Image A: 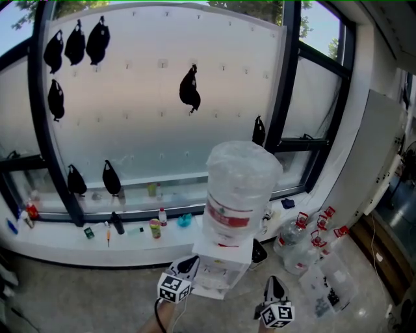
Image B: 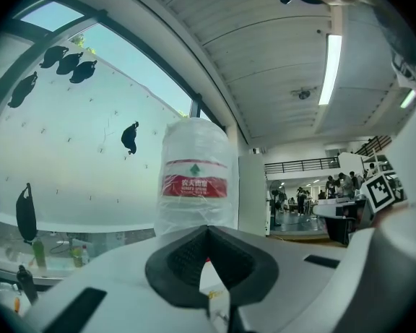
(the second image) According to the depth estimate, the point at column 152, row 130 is 35.9 inches from the camera.
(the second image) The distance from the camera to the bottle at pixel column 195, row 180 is 10.9 inches.
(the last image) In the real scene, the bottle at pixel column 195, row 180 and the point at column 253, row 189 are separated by 64.3 inches, point to point.
